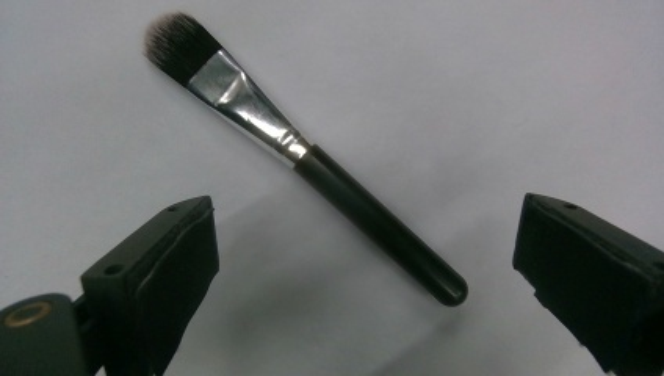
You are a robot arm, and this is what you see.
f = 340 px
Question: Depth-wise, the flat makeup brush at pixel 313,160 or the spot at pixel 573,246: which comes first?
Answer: the spot at pixel 573,246

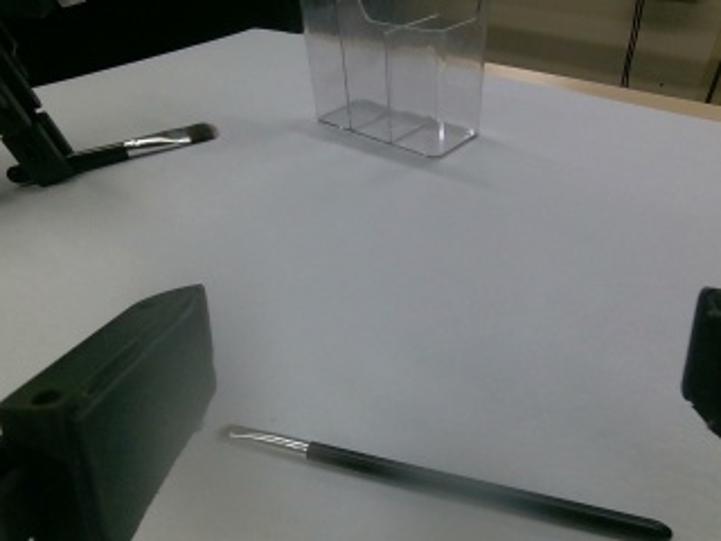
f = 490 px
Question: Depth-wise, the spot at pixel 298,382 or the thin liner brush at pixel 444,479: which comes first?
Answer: the thin liner brush at pixel 444,479

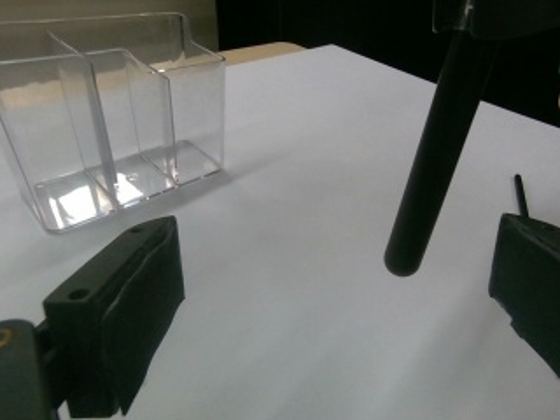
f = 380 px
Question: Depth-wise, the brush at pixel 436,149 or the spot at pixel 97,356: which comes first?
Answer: the spot at pixel 97,356

